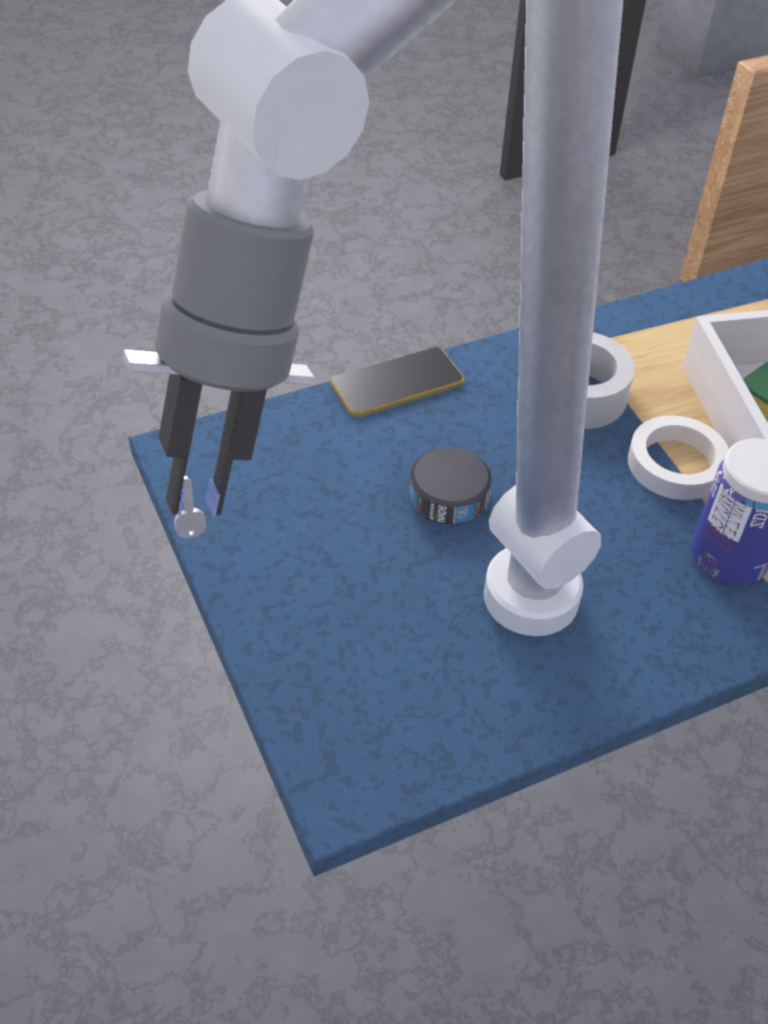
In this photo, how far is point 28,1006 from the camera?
158.1 cm

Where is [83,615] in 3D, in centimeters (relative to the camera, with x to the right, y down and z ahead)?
(-54.2, 18.7, 203.3)

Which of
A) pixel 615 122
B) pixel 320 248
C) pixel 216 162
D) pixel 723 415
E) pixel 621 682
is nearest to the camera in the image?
pixel 216 162

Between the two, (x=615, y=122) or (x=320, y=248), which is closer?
(x=320, y=248)

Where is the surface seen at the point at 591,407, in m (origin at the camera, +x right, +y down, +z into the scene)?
(0.231, -0.116, 1.252)

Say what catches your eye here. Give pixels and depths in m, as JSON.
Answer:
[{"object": "can", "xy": [450, 485], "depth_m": 1.164}]

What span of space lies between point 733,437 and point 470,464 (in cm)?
30.0

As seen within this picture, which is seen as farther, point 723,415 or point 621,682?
point 723,415

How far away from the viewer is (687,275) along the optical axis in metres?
2.72

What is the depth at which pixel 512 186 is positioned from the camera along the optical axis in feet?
9.88

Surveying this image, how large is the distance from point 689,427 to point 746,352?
161 millimetres

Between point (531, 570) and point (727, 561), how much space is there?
0.736 ft

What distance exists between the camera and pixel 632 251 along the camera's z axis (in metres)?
2.83

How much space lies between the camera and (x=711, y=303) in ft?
4.72

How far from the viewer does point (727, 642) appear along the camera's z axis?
108.4 centimetres

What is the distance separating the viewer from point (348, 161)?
3.07 meters

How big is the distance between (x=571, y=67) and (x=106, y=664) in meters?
1.54

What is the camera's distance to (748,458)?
3.478ft
